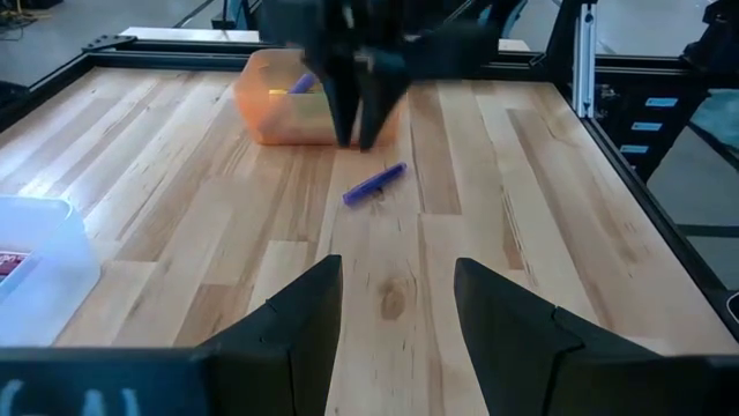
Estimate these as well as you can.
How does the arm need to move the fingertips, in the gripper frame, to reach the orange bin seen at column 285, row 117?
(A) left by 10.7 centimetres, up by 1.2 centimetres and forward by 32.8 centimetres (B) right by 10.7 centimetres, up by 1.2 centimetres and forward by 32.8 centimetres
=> A
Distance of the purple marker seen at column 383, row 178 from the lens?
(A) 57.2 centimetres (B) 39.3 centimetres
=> B
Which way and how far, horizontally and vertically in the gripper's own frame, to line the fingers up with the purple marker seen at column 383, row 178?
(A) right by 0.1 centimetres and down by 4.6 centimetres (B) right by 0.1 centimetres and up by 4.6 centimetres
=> A
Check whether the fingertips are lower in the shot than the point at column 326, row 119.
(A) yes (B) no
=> A
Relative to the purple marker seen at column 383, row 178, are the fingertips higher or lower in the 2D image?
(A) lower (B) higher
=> A
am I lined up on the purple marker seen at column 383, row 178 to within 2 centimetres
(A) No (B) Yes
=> A
